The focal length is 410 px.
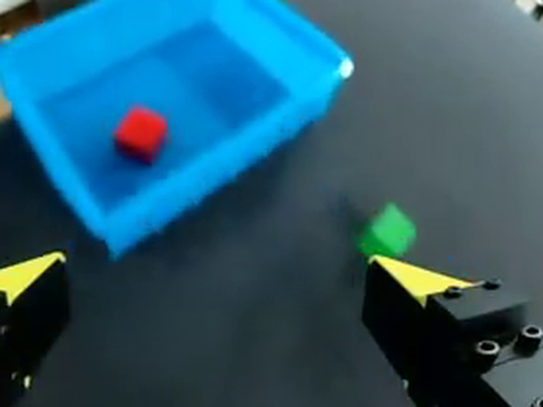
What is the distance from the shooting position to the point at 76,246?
0.866 ft

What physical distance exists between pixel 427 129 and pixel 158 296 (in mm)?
298

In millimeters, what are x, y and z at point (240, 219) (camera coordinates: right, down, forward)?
(-23, 12, 306)

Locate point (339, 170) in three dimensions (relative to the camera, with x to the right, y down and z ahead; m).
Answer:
(0.058, -0.027, 0.346)

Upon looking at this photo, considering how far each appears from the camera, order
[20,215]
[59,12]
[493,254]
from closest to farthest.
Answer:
[20,215], [493,254], [59,12]

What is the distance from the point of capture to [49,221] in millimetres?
266

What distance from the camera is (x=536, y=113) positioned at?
459mm

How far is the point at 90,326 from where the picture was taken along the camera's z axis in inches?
9.66

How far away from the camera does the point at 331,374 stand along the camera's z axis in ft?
0.892

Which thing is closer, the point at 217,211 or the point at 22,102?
the point at 22,102

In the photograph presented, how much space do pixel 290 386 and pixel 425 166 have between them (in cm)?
23.0

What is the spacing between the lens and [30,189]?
0.885ft

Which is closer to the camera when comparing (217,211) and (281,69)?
(217,211)

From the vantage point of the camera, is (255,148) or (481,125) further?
(481,125)

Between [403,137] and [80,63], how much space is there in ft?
0.994

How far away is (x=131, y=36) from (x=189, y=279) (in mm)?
213

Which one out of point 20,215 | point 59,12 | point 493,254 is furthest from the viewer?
point 59,12

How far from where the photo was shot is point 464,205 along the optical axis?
0.363 metres

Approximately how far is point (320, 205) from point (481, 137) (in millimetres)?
223

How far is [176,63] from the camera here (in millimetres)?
349

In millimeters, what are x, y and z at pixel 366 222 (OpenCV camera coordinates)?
(77, 18, 330)

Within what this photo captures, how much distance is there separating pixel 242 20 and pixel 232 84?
6.3 cm

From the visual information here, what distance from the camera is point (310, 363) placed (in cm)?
27.2
